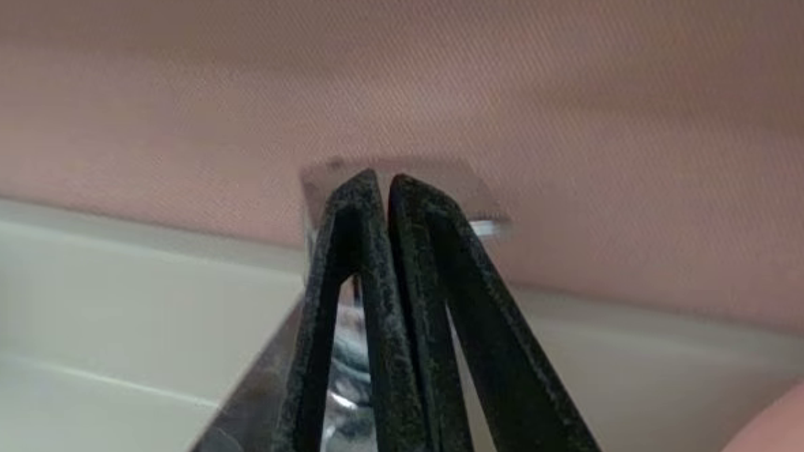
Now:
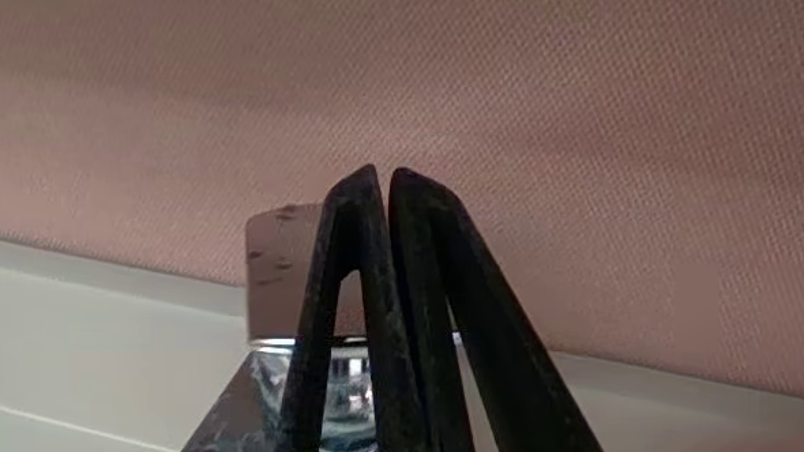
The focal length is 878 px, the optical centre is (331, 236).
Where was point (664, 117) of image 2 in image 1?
[677, 72]
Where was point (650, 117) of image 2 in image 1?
[665, 72]
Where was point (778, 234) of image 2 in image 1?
[788, 179]
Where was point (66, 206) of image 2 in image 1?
[128, 176]
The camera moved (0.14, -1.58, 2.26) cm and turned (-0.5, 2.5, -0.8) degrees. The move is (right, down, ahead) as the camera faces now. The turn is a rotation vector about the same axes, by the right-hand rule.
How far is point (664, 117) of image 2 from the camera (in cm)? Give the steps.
Match in image 1: (677, 72)
Lens distortion: small
Corrected for the turn = (677, 72) rotated by (0.5, -2.5, 0.8) degrees = (636, 71)
Shift in y = 71 - 117 = -46 px
Pixels from centre = 71 - 236 = -165 px
Depth = (focal length · move down - pixels from centre · move ahead) / shift = (878 · (-1.58) - (-165) · 2.26) / (-46) = (-1387.24 - (-372.9)) / (-46) = -1014.34 / (-46) = 22.1 cm
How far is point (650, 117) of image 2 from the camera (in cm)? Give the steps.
Match in image 1: (665, 72)
Lens distortion: small
Corrected for the turn = (665, 72) rotated by (0.5, -2.5, 0.8) degrees = (625, 71)
Shift in y = 71 - 117 = -46 px
Pixels from centre = 71 - 236 = -165 px
Depth = (focal length · move down - pixels from centre · move ahead) / shift = (878 · (-1.58) - (-165) · 2.26) / (-46) = (-1387.24 - (-372.9)) / (-46) = -1014.34 / (-46) = 22.1 cm
